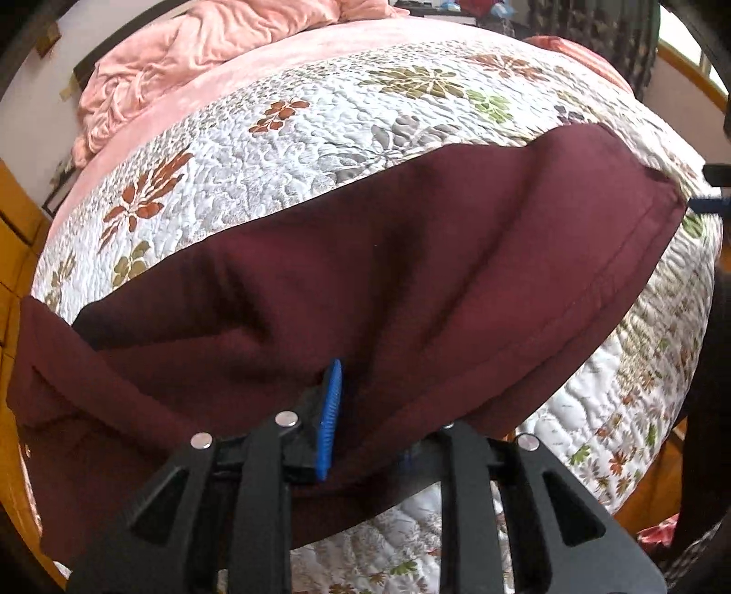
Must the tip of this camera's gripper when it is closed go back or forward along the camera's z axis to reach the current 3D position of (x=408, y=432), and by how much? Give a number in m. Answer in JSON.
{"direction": "back", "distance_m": 0.045}

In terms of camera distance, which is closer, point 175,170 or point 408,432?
point 408,432

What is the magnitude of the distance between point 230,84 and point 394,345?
2.197 ft

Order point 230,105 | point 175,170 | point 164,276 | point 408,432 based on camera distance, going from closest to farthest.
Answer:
point 408,432 < point 164,276 < point 175,170 < point 230,105

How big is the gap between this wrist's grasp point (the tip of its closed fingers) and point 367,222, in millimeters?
75

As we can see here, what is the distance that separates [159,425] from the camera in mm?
114

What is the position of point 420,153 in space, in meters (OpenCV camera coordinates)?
(0.043, -0.119, 0.203)

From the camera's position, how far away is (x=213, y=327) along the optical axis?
0.449 ft

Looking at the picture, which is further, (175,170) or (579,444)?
(175,170)

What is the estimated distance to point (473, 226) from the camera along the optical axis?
12.7 centimetres

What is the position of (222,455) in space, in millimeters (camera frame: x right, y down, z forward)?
(-42, 45, 64)

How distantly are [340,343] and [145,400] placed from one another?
130 millimetres

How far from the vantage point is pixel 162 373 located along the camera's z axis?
128mm

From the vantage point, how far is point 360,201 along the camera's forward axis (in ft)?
0.47

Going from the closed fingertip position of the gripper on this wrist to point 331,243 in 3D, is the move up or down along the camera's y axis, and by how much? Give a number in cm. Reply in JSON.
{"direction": "up", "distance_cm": 6.4}

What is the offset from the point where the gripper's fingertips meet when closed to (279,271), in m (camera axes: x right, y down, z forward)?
(-0.044, -0.049, 0.005)

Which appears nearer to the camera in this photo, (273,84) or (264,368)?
(264,368)

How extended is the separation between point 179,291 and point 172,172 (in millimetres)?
229

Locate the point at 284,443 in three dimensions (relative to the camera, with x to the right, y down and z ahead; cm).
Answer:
(-2.3, 4.0, 6.8)

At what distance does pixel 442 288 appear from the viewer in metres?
0.12

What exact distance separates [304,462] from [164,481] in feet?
0.13

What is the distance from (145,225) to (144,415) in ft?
0.65

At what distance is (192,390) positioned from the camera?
0.13 meters

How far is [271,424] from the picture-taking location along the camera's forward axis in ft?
0.24

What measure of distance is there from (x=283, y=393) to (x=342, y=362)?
32 mm

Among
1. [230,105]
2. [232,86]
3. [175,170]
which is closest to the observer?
[175,170]

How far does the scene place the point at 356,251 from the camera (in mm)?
137
